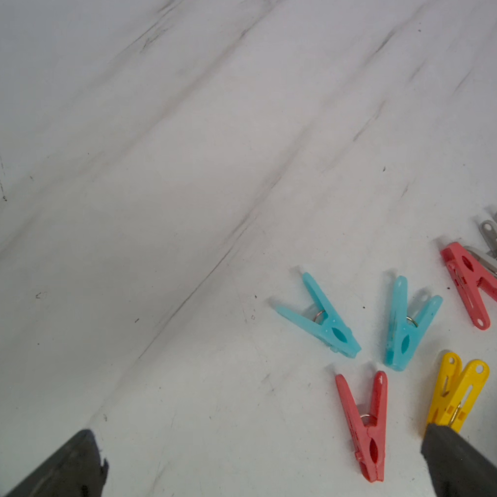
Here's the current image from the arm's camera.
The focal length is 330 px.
the red clothespin at (367, 427) side relative to gripper (left/right) ... right
forward distance from fingertips along the tool axis to the red clothespin at (367, 427) (millimetres) ... 67
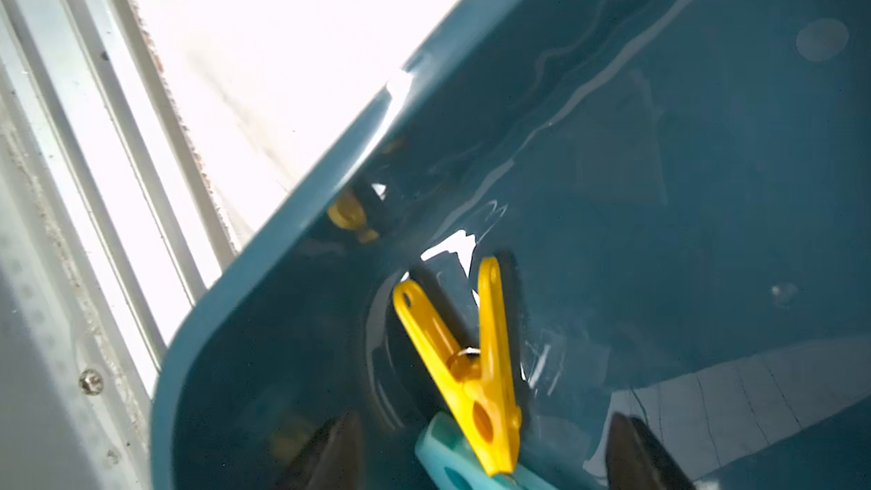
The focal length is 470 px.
forward distance from fingertips along the tool axis to the yellow clothespin at (469, 375) (millimetres) ... 31
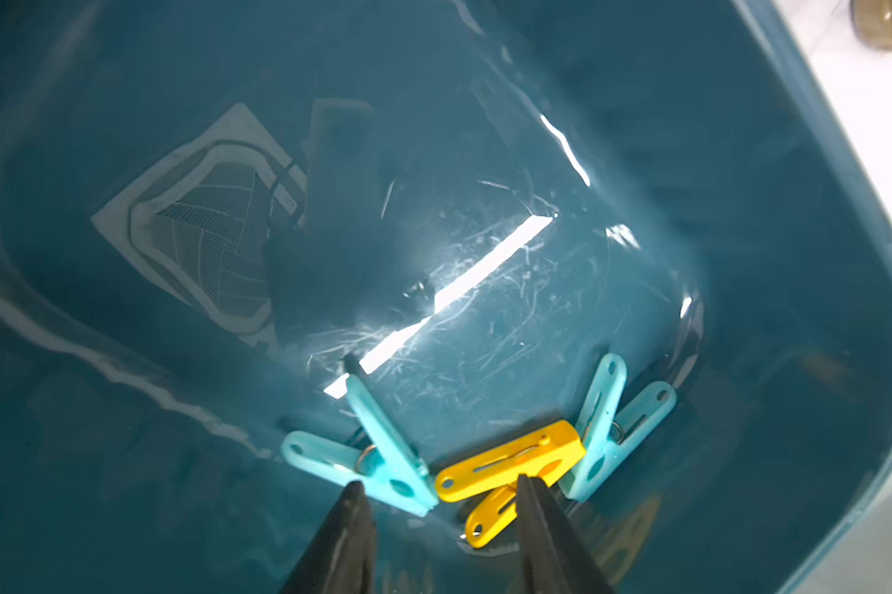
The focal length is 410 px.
forward distance from fingertips along the tool axis to the light blue clothespin at (389, 457) (millimetres) ... 37
